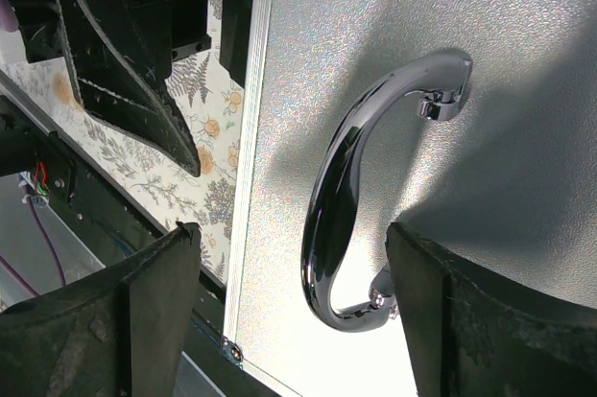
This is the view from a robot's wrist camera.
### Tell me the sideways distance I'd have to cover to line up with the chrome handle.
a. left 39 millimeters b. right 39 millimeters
b. right 39 millimeters

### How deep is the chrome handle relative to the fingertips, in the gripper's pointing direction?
16 millimeters

